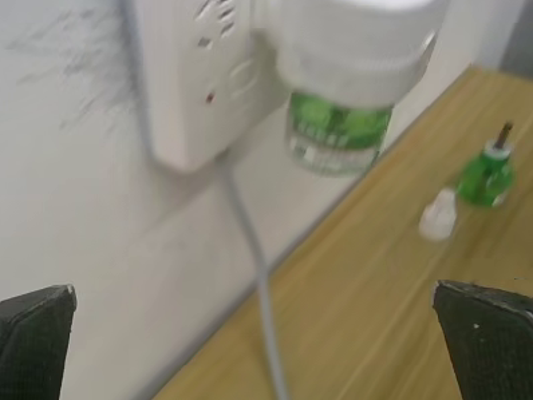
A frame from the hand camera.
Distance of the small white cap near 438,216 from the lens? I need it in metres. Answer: about 0.441 metres
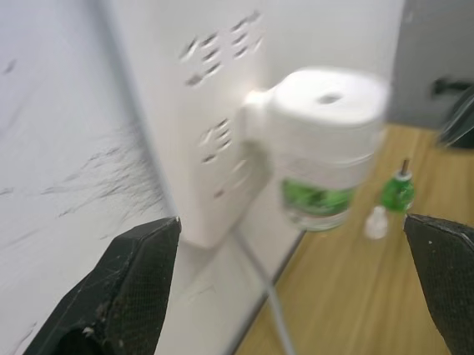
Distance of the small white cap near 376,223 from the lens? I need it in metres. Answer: about 0.419 metres
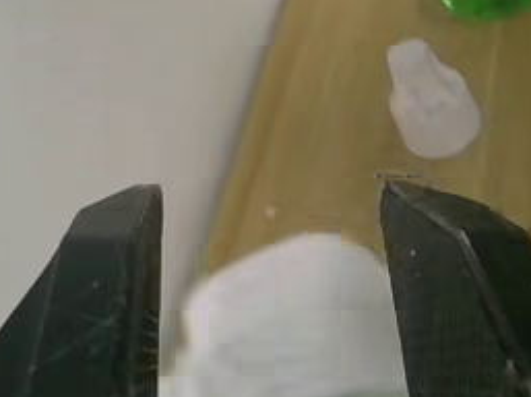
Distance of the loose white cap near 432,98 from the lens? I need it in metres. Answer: about 0.279 metres
